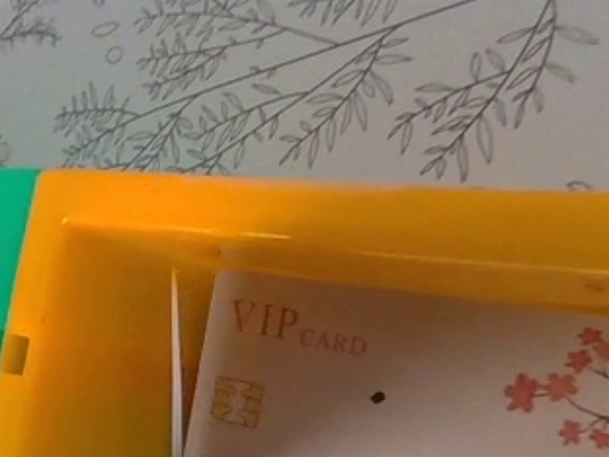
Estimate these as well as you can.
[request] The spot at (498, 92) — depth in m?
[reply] I'd estimate 0.199 meters.
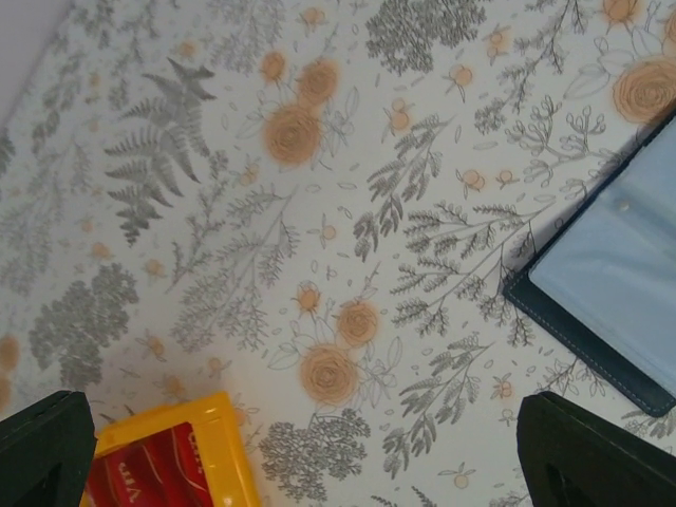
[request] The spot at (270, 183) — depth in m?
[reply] I'd estimate 0.334 meters.
